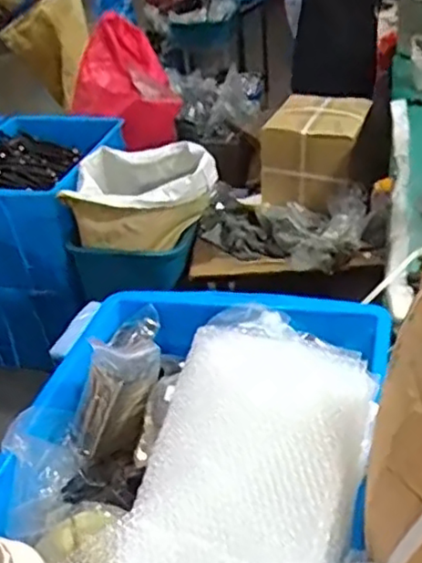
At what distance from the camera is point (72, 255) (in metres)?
1.679

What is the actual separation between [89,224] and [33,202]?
5.88 inches

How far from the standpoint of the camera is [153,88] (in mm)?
2181

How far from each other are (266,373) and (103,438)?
0.250 m

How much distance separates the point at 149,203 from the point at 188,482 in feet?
3.751

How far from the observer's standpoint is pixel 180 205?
160.5 centimetres

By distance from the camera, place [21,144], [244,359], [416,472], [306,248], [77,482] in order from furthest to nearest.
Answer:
[21,144], [306,248], [77,482], [244,359], [416,472]

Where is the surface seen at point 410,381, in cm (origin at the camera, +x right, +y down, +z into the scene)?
(12.4, 6.2, 39.5)

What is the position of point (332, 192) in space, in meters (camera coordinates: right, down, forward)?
(0.301, -0.218, 1.636)

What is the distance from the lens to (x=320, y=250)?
151.8 cm

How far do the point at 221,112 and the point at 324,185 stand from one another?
1.314 m

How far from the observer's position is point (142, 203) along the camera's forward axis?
1.588 m

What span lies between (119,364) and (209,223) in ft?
3.519

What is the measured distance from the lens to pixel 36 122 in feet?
6.891

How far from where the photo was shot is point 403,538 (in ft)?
1.351

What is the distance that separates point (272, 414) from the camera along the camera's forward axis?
0.513 meters

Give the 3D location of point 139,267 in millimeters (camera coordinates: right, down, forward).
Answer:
(-182, -32, 1677)

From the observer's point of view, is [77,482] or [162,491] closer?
[162,491]

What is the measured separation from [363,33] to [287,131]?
0.973 m

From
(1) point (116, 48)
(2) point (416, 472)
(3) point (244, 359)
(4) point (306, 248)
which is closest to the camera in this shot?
(2) point (416, 472)

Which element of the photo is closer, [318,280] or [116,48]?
[318,280]

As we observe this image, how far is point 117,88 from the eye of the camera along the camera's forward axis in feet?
8.001

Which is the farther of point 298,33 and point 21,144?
point 298,33
